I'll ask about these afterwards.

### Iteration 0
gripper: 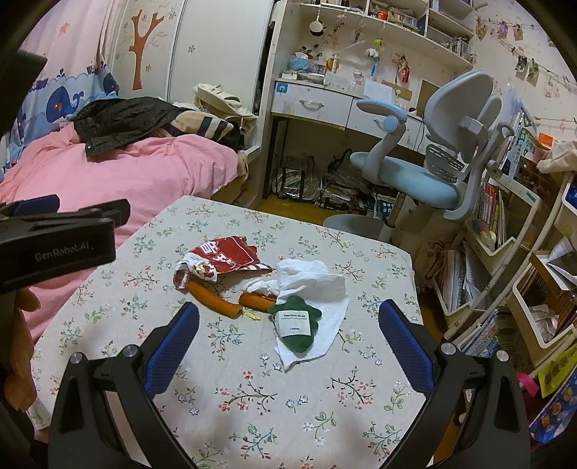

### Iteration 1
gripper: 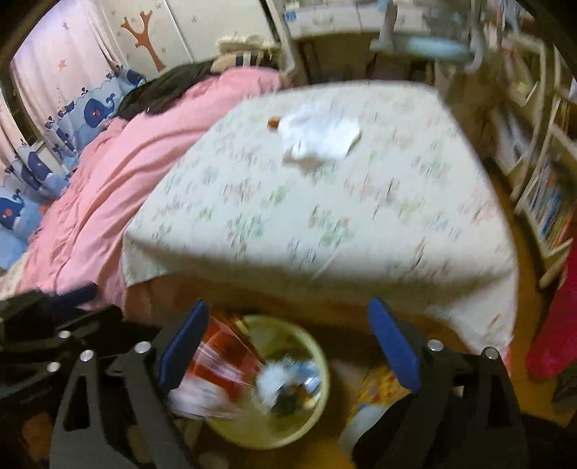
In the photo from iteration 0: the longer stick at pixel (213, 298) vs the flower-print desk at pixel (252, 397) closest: flower-print desk
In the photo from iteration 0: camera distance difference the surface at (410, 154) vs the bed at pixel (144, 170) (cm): 74
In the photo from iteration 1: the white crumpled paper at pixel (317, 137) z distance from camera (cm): 31
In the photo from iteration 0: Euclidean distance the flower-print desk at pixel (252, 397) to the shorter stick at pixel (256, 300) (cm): 12
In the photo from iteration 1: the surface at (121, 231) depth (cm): 30
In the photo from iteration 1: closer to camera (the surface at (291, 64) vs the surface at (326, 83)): surface at (291, 64)
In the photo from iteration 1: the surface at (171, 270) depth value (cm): 27
